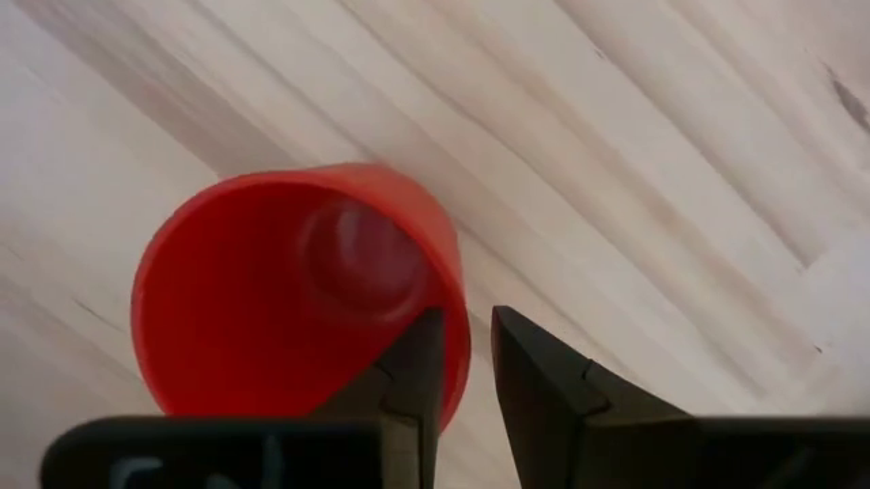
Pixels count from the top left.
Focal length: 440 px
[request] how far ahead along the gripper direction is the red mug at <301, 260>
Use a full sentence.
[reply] The approach depth from the fingertips to the red mug at <301, 260> is about 7 centimetres.
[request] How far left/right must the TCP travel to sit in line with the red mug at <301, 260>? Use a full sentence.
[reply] The side-to-side move that centers the gripper on the red mug at <301, 260> is 7 centimetres to the left.
